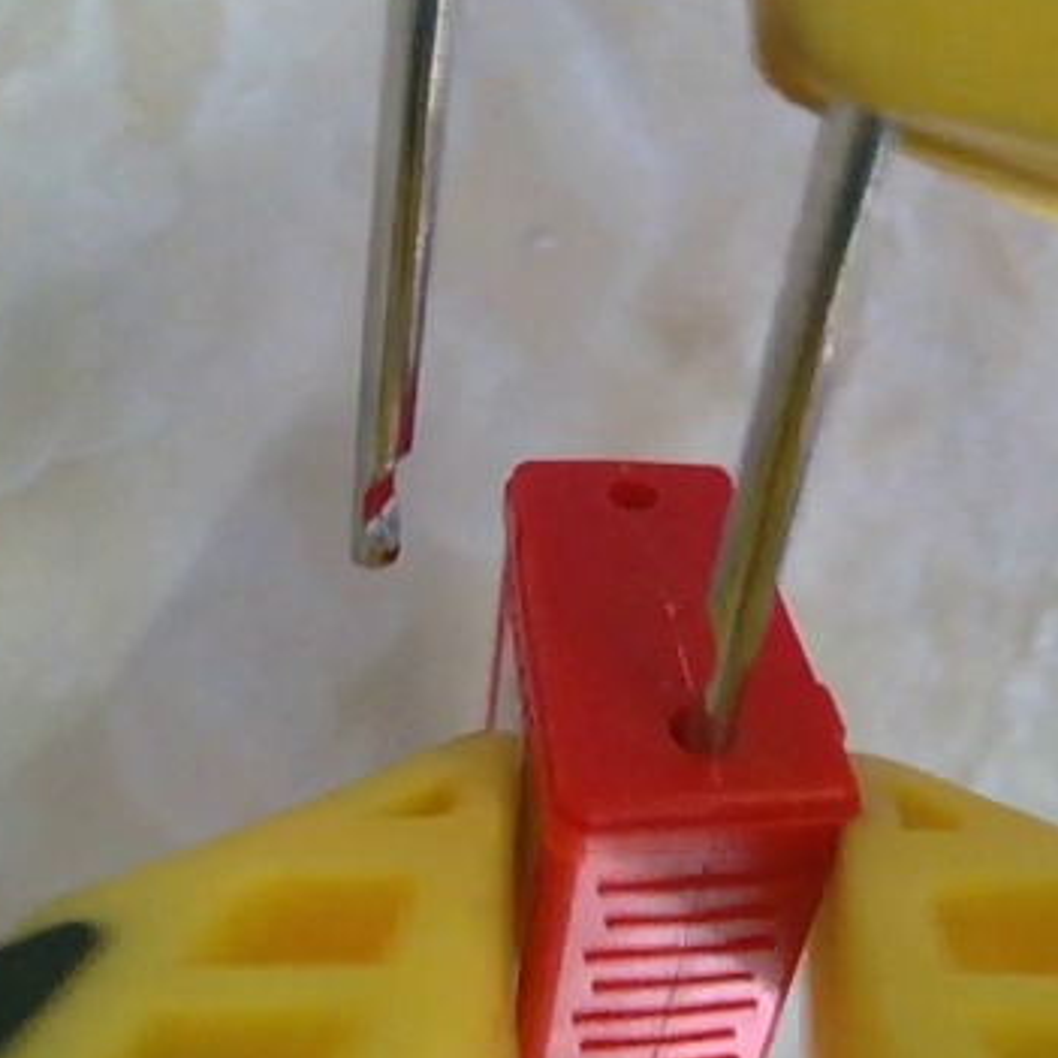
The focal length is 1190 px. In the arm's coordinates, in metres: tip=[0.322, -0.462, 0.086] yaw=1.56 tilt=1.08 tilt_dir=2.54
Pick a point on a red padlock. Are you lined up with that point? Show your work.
Red padlock: at (655, 685)
Where the gripper would land if lowered vertically: (239, 814)
Error right in the picture ≈ -0.010 m (as if seen from straight overhead; perspective puts the point's pixel right of the landing spot)
Error up in the picture ≈ 0.008 m
Picture right, in the arm's axes = (cos(yaw), sin(yaw)) = (cos(1.56), sin(1.56)) = (0.011, 1.000)
Picture up, in the arm's axes = (-sin(yaw), cos(yaw)) = (-1.000, 0.011)
Move = error right × picture right + error up × picture up = -0.010 × (0.011, 1.000) + 0.008 × (-1.000, 0.011) = (-0.008, -0.010) m
Goal = tip + move = (0.322, -0.462) + (-0.008, -0.010) = (0.314, -0.472) m
Distance to move = √((-0.008)² + (-0.010)²) = 0.013 m
Lined up (within 0.02 m)? 0.013 < 0.02, so yes
